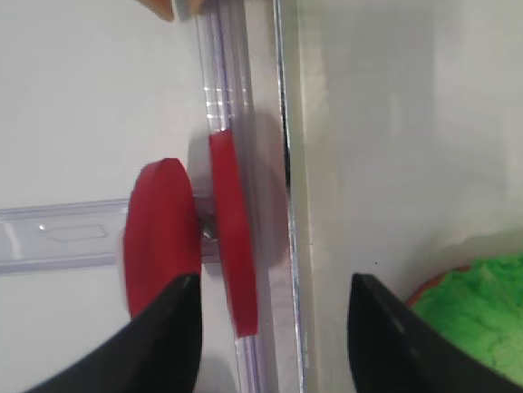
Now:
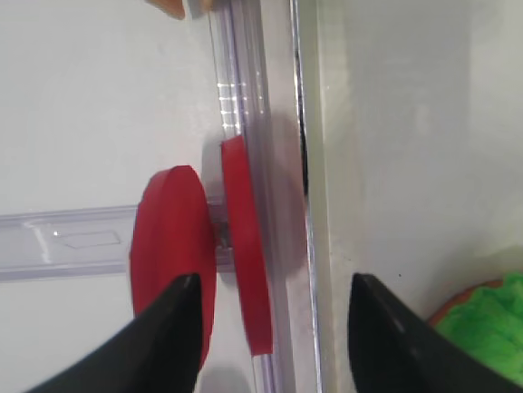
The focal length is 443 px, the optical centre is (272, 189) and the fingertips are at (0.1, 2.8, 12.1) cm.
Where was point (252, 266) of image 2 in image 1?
[238, 257]
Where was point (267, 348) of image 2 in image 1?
[252, 336]
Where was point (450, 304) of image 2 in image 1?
[423, 288]
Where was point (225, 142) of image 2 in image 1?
[212, 136]
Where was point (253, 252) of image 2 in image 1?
[240, 243]
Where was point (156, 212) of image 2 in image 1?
[146, 205]
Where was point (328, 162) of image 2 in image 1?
[308, 157]
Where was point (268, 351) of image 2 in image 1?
[252, 339]
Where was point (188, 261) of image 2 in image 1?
[176, 254]
